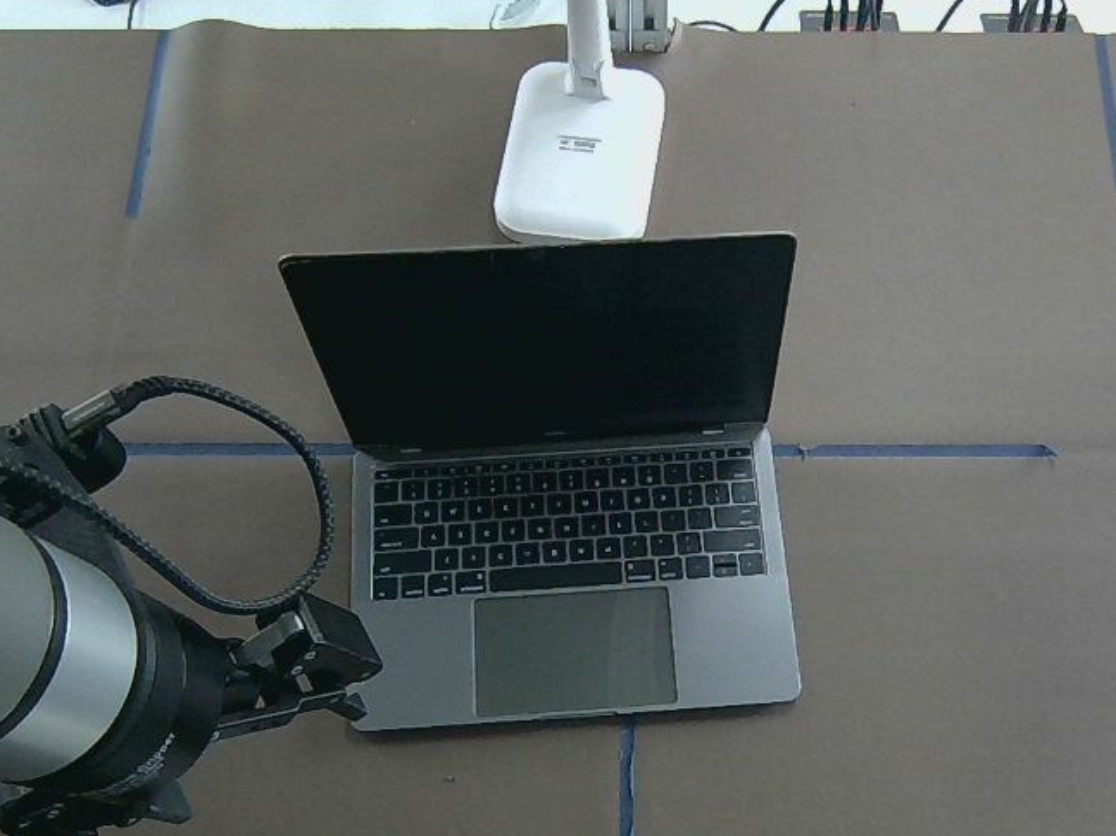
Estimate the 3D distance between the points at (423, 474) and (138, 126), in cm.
40.9
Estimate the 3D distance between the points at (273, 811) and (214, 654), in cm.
38.9
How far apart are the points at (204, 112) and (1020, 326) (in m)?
0.68
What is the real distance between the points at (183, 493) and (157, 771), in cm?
51.7
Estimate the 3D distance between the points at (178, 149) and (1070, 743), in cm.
83.2
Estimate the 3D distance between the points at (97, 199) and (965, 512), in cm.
73.2
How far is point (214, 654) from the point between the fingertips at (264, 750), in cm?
12.5
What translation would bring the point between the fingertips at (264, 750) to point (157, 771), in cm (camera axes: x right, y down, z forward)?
0.7, -1.0, -13.6
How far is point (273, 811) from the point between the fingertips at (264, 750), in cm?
26.5
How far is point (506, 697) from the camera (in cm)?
82.3
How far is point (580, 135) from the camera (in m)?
0.97
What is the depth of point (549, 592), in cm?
84.7
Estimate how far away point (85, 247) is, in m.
0.95
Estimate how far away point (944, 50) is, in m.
1.03
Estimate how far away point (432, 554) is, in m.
0.86
